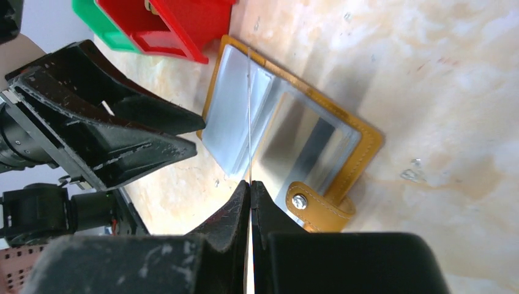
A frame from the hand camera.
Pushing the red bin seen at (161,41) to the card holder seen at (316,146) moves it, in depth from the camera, closer
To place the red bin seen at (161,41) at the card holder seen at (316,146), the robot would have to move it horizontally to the right in the image.
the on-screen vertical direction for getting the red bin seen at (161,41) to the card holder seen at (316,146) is down
